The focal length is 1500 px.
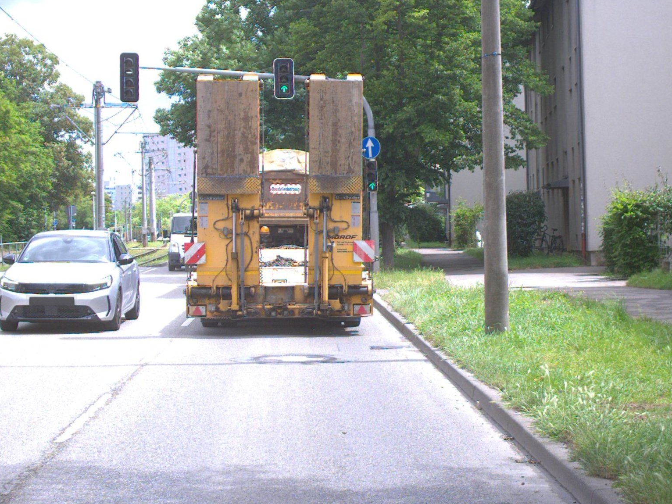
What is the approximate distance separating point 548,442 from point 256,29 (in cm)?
4168

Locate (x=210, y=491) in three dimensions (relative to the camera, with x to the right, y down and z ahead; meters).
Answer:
(-0.72, 1.36, 8.58)

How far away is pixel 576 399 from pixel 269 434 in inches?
91.0

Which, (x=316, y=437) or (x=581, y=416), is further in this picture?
(x=316, y=437)

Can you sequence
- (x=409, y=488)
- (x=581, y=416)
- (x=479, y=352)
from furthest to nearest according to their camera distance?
(x=479, y=352)
(x=581, y=416)
(x=409, y=488)

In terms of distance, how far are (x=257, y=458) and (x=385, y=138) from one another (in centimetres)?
3069

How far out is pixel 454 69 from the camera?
39182 mm

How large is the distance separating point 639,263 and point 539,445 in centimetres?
2697

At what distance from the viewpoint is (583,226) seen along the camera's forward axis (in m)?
49.8

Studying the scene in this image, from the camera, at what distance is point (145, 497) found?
329 inches

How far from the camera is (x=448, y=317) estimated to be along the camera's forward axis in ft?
64.9

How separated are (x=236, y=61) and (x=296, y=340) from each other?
29.3 m

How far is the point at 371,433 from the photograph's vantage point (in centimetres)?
1103

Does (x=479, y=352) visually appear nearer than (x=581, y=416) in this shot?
No

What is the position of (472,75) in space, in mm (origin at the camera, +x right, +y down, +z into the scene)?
(3567, -4578, 39347)

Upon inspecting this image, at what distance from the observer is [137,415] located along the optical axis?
39.5 feet

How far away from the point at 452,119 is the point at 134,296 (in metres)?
19.4

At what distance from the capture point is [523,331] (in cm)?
1634

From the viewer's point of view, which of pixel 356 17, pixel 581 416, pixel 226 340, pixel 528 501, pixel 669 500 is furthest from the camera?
pixel 356 17

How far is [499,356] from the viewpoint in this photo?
1450cm

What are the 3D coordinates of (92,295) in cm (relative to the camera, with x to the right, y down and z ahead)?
(-343, 61, 2111)

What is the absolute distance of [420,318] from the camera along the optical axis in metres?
21.7

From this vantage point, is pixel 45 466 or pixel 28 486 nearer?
pixel 28 486
